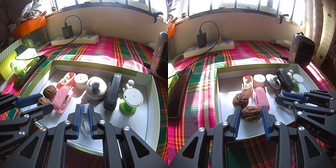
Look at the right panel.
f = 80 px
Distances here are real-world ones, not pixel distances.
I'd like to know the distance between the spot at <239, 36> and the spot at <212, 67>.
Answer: 31.7 cm.
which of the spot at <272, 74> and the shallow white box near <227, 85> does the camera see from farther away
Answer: The spot at <272, 74>.
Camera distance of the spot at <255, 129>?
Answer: 11.7 cm.
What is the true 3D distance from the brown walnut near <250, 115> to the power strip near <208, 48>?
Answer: 33.1 cm.
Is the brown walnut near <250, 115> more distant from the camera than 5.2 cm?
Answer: Yes.
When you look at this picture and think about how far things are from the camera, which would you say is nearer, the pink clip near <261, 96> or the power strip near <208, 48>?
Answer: The pink clip.
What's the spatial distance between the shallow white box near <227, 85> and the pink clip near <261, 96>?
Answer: 8.4 cm.
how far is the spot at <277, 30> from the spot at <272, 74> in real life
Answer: 43.5 cm.
